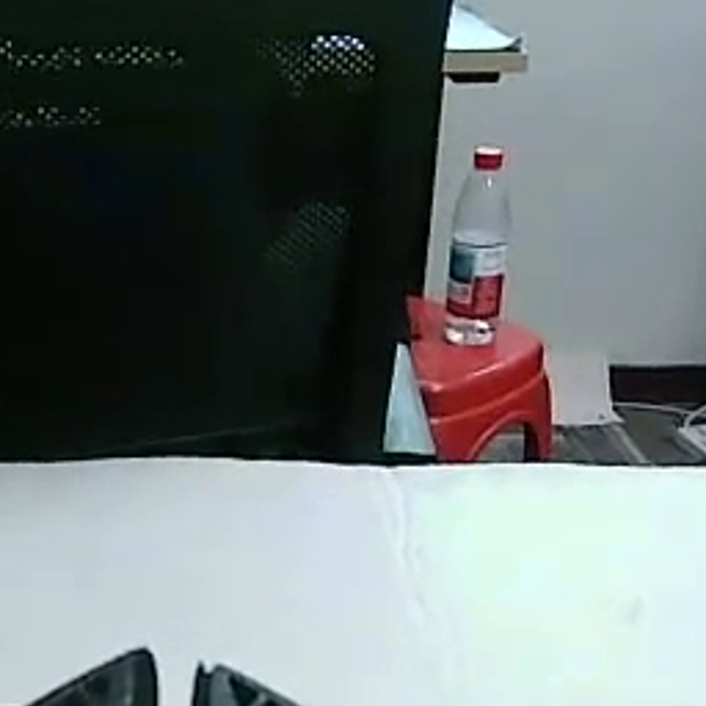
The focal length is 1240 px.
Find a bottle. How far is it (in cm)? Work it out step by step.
Location: (481, 210)
Edges: (470, 344), (488, 146)
Span in the image = √((488 - 470)² + (344 - 146)²) = 199 px
Real span ≈ 22.3 cm
Distance = focal length · real span / span in the image = 1240 · 22.3 / 199 = 139.0 cm
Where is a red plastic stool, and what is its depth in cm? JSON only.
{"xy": [489, 390], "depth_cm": 145.1}
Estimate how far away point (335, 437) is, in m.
0.693
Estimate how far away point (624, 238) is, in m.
2.179
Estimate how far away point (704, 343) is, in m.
2.284
